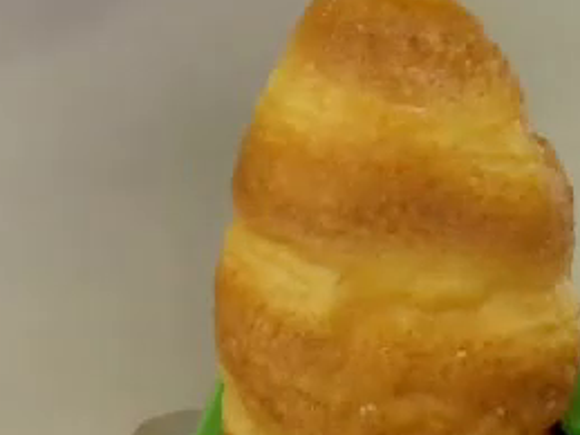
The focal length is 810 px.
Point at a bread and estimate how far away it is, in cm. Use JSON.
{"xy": [401, 341], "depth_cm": 9.4}
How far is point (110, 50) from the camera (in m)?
0.344
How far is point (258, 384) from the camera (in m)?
0.098
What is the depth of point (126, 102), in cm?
35.0
